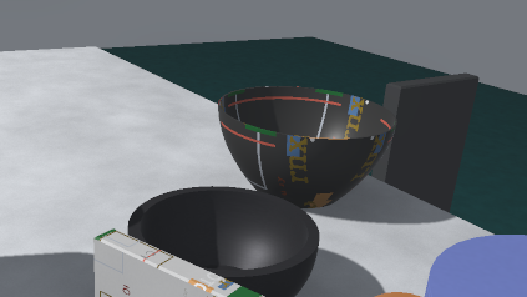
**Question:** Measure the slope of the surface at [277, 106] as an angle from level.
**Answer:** 73 deg

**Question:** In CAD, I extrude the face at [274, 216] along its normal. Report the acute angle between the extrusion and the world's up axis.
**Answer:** 85 deg

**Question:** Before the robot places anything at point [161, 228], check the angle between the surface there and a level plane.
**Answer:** 75 deg

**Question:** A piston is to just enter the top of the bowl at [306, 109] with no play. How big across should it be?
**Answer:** 10.7 centimetres

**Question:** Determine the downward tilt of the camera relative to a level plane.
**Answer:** 20 deg

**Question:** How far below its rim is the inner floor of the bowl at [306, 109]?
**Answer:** 4.9 centimetres

